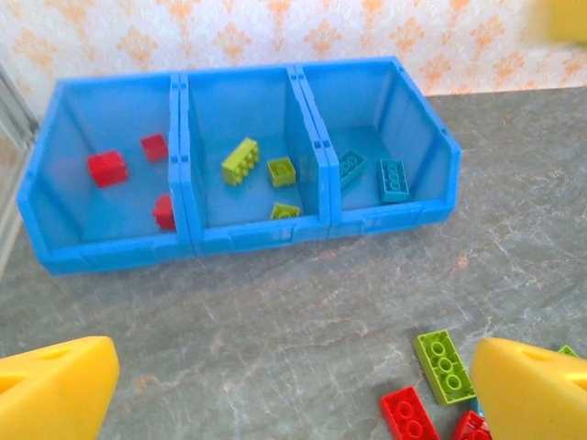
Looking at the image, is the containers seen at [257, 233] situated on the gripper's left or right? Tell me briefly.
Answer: Left.
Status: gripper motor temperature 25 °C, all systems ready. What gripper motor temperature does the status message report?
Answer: 25 °C
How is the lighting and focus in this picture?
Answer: The scene is brightly lit, but the image looks somewhat soft and hazy.
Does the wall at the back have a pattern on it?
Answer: Yes, an orange pattern.
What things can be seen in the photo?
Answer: Three joined blue bins, toy building bricks, a grey surface, a patterned wall and two yellow gripper fingers.
